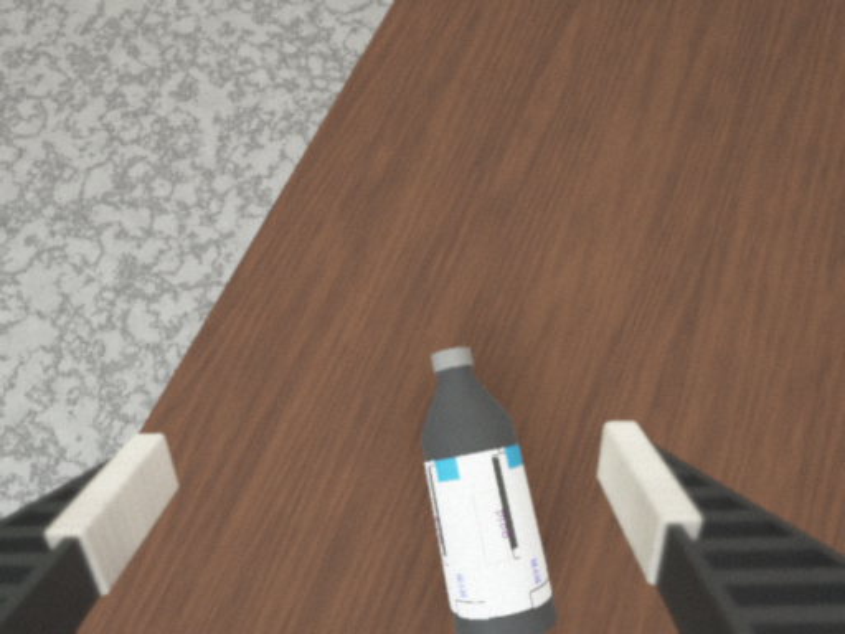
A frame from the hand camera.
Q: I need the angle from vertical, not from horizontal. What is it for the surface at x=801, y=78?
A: 90 degrees.
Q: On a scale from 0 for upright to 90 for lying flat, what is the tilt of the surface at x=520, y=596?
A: 75 degrees.
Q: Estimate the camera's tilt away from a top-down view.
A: 15 degrees.
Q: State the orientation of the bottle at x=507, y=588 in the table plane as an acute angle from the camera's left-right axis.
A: 79 degrees.
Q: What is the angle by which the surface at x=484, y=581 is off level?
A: 20 degrees.
